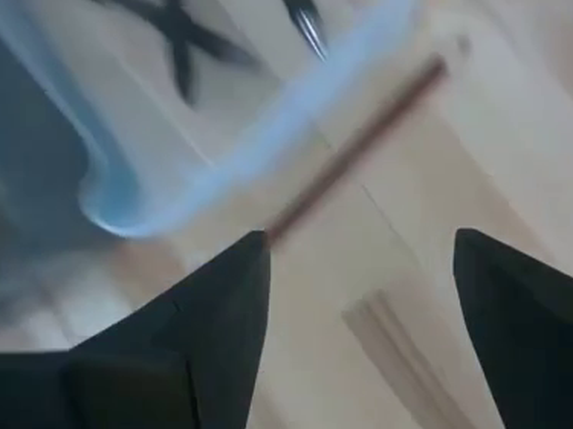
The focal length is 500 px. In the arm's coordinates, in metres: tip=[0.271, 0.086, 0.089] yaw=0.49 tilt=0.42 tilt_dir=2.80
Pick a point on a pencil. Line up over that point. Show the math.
Pencil: at (358, 147)
Where the gripper would land: (411, 195)
Offset right in the image ≈ -0.023 m
Offset up in the image ≈ 0.019 m
Image right, in the arm's axes = (cos(yaw), sin(yaw)) = (cos(0.49), sin(0.49)) = (0.882, 0.471)
Image up, in the arm's axes = (-sin(yaw), cos(yaw)) = (-0.471, 0.882)
Move = offset right × image right + offset up × image up = -0.023 × (0.882, 0.471) + 0.019 × (-0.471, 0.882) = (-0.029, 0.006) m
New position = tip + move = (0.271, 0.086) + (-0.029, 0.006) = (0.242, 0.092) m
Length of the move = √((-0.029)² + 0.006²) = 0.030 m
Lined up before the move (within 0.02 m)? 0.030 ≥ 0.02, so no
